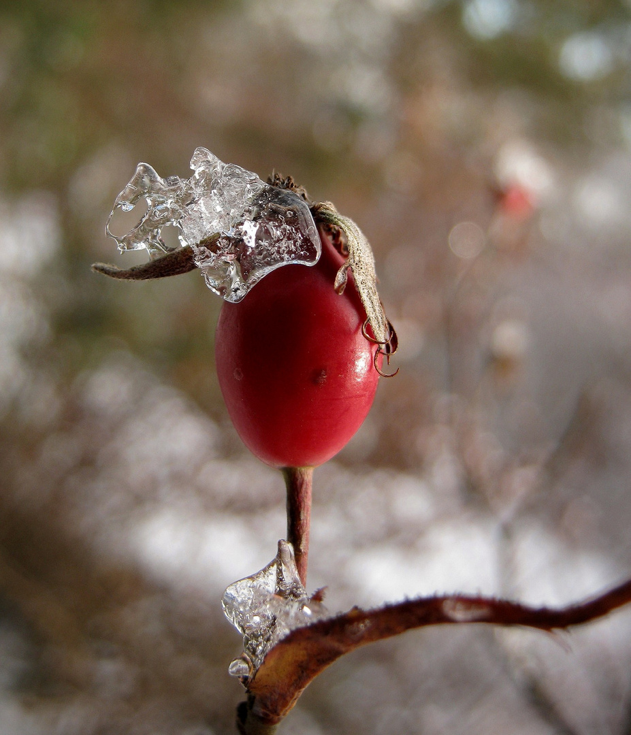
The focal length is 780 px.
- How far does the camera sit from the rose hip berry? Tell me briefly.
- I'd say 5.4 cm.
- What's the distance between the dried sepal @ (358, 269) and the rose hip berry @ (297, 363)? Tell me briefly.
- roughly 0.8 cm
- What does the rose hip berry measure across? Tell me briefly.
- Around 1.1 cm across.
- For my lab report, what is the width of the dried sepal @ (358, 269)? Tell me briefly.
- My estimate is 0.3 cm.
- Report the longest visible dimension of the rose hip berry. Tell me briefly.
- It's 1.7 cm long.
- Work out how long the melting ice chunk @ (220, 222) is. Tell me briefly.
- Estimated 1.4 cm.
